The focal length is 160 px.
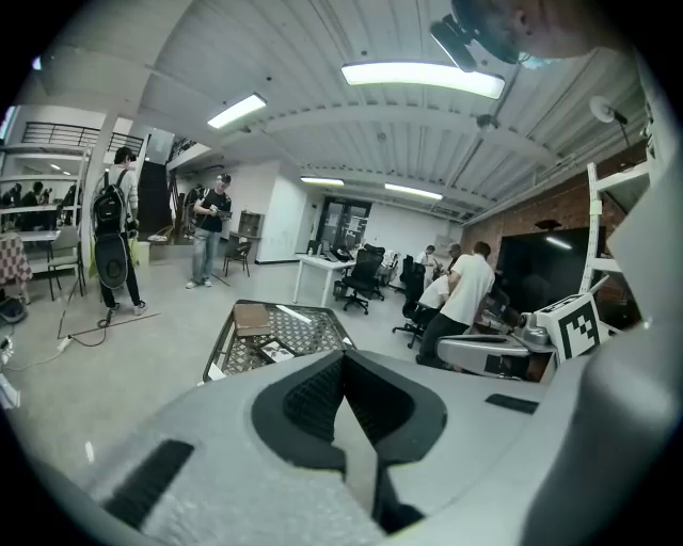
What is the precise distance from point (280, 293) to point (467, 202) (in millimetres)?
4265

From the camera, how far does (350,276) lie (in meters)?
2.95

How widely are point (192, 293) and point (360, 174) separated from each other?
4099 mm

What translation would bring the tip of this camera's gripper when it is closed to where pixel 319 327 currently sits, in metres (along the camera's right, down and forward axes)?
(-0.131, 0.253, 0.757)

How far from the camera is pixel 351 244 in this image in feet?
12.29

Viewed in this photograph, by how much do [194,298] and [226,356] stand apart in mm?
1941

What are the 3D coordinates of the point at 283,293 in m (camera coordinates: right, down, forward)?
(-1.018, 0.362, 2.706)

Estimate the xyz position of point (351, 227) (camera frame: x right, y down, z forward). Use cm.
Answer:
(31.2, -144.7, 500.3)

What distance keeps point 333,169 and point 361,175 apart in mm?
803

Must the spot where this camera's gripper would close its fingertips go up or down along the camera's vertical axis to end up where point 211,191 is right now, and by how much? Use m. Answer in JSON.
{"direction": "up", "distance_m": 1.212}

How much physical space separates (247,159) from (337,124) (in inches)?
129.84

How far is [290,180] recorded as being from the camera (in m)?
4.05

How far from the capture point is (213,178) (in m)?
4.14

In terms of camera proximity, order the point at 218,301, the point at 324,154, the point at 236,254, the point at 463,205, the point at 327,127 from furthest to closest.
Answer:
the point at 463,205, the point at 324,154, the point at 236,254, the point at 327,127, the point at 218,301

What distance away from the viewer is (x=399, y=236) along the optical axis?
4822 mm

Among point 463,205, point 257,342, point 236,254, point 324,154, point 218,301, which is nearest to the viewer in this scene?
point 257,342

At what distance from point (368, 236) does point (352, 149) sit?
283.5 cm

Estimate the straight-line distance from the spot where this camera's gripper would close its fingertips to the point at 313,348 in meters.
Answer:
0.66

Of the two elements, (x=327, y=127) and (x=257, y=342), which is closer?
(x=257, y=342)

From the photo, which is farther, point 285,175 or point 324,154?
point 285,175

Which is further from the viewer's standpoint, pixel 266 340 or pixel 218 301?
pixel 218 301

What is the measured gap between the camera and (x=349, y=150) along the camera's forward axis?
8.972ft

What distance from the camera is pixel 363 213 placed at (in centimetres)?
486.3

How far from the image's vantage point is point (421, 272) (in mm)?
2268

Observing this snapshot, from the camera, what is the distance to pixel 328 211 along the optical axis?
5.21 m

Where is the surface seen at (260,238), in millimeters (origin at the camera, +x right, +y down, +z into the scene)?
(-2079, -897, 3850)

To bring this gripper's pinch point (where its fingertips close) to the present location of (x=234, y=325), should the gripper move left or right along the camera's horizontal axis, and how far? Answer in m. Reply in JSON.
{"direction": "left", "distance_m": 0.516}
